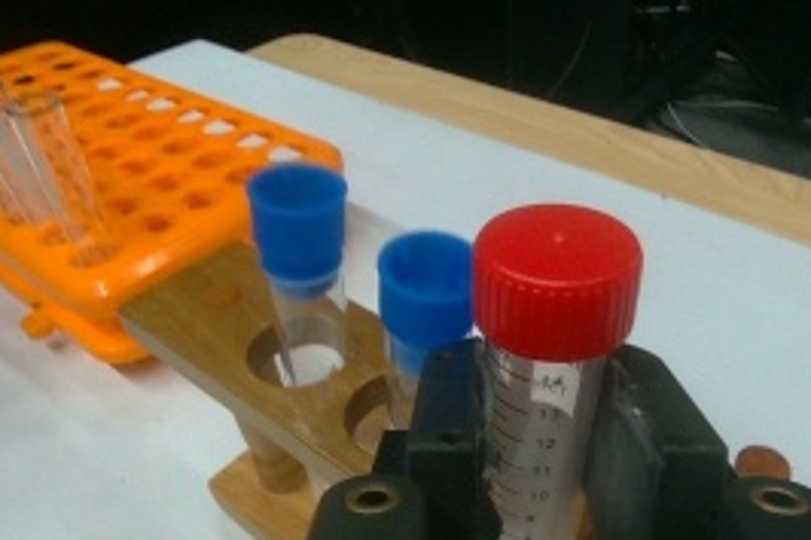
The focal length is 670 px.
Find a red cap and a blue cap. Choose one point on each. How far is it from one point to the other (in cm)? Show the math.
Red cap: at (556, 251), depth ≈ 6.8 cm
Blue cap: at (294, 187), depth ≈ 11.0 cm
Difference across the image ≈ 4.2 cm
Depth difference = 11.0 - 6.8 = 4.2 cm
Distance = √(difference across the image² + depth difference²) = √(4.2² + 4.2²) = 5.9 cm
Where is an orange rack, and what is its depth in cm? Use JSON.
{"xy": [175, 144], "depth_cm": 29.4}
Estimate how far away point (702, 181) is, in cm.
38.1
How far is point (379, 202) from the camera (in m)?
0.338
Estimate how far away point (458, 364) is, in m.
0.088
